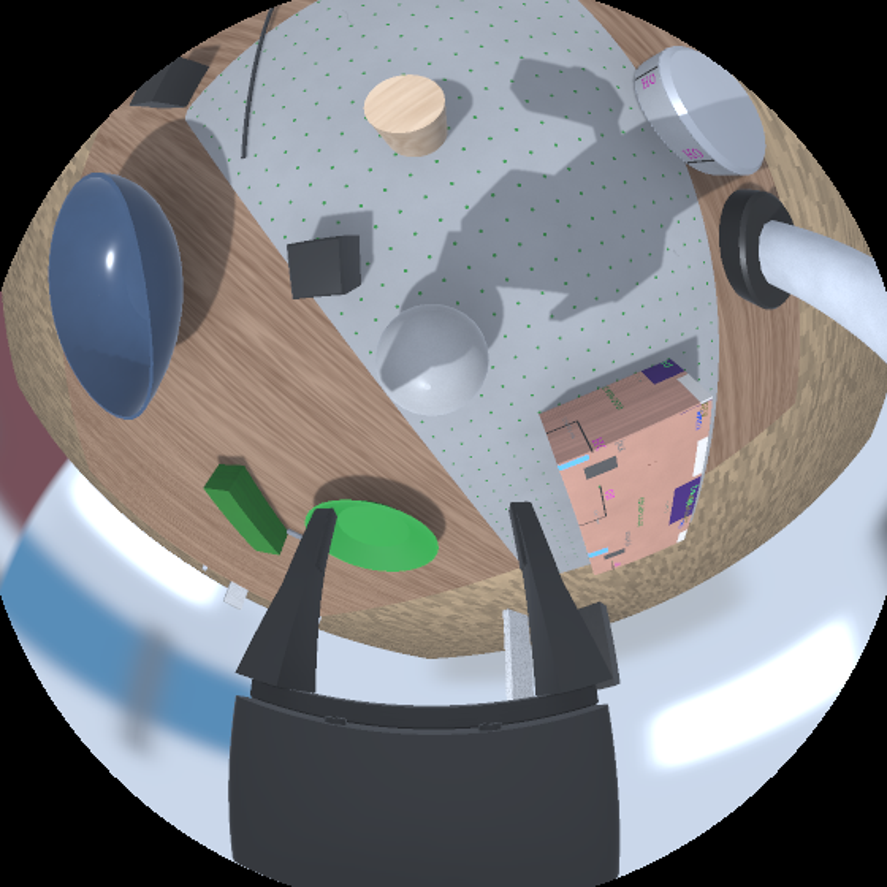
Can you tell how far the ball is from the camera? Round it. Approximately 12 cm.
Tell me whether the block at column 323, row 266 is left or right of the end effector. Left, no doubt.
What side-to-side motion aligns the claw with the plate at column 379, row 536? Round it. Roughly 6 cm left.
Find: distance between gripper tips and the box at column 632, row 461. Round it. About 13 cm from the box at column 632, row 461.
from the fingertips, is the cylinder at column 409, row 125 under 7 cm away No
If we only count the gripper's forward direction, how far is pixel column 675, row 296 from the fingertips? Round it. That'd be 9 cm.
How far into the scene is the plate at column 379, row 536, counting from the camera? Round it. Roughly 30 cm from the viewpoint.
